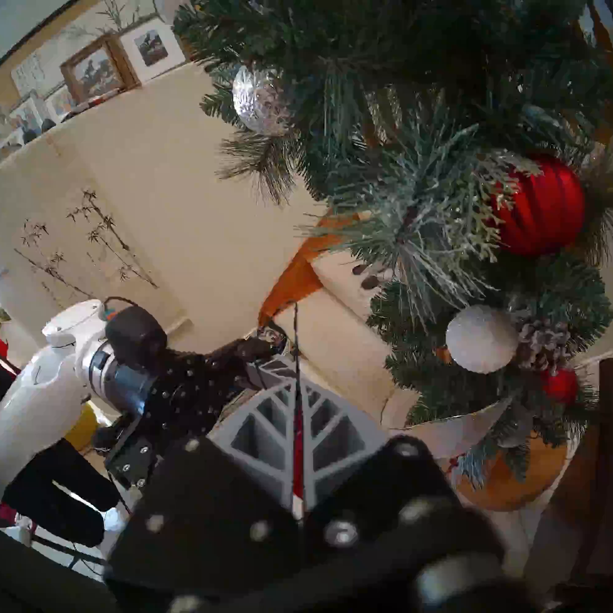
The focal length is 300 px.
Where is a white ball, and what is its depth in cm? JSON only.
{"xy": [480, 337], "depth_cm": 26.8}
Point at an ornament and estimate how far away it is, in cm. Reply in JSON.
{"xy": [260, 107], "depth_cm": 25.5}
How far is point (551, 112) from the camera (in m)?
0.148
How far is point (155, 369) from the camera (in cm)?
21.4
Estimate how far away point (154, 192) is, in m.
1.353
